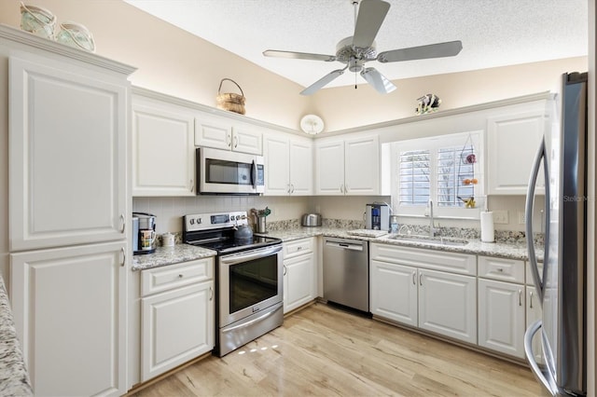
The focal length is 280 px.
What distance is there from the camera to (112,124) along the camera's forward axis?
1708mm

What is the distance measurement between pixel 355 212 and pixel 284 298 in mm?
1473

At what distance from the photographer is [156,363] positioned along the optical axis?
1.95m

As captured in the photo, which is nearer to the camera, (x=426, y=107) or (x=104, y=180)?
(x=104, y=180)

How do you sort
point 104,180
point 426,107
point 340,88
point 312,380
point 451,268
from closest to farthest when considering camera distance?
point 104,180, point 312,380, point 451,268, point 426,107, point 340,88

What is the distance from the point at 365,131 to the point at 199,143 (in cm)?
191

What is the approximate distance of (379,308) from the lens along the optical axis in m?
2.89

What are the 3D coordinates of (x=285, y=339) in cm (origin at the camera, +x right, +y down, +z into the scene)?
(-12, 130, 257)

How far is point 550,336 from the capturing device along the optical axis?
1.00 metres

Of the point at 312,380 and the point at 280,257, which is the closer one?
the point at 312,380

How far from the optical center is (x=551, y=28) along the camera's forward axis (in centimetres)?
204

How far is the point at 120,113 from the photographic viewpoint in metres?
1.74

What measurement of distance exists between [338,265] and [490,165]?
1.79m

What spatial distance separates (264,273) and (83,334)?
140 centimetres

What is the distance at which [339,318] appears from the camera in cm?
301

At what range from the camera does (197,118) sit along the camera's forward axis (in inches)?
99.2

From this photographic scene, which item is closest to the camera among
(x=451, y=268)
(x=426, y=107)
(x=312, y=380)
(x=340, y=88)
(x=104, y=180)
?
(x=104, y=180)

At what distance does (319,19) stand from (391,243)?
6.90ft

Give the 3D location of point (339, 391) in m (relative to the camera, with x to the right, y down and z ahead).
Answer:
(0.28, 1.31, 1.90)

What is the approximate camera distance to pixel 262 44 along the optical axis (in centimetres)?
282

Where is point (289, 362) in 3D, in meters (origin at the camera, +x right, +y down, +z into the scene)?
(-0.07, 1.31, 2.22)

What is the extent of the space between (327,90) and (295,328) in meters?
3.13
